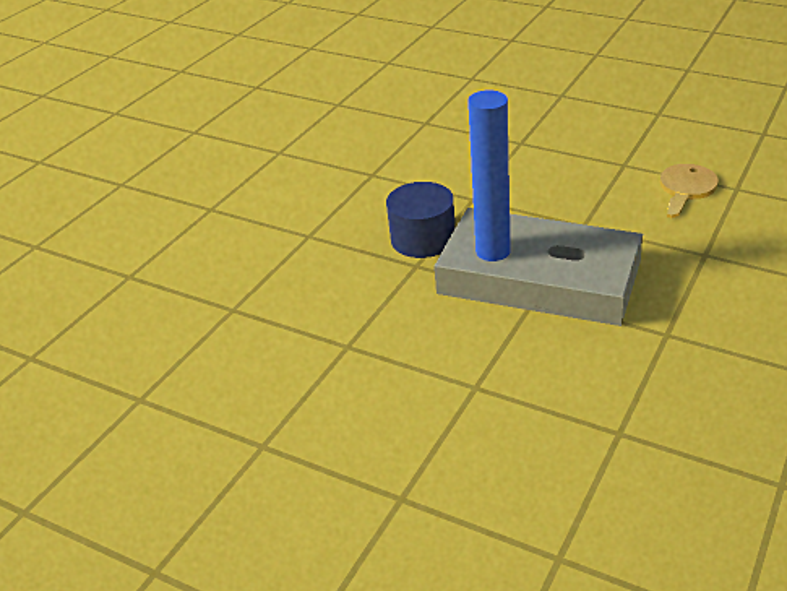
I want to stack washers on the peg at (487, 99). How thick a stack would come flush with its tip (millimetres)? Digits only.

70

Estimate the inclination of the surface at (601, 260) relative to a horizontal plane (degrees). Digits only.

0

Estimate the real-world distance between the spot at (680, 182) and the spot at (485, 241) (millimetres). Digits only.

121

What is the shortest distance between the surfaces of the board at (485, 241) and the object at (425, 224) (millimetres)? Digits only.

4

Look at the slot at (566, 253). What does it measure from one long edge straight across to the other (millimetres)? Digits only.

9

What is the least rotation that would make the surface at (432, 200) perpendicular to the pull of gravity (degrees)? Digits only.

0

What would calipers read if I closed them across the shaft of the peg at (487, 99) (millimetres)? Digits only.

15

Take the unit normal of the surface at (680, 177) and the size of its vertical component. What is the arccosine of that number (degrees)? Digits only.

0

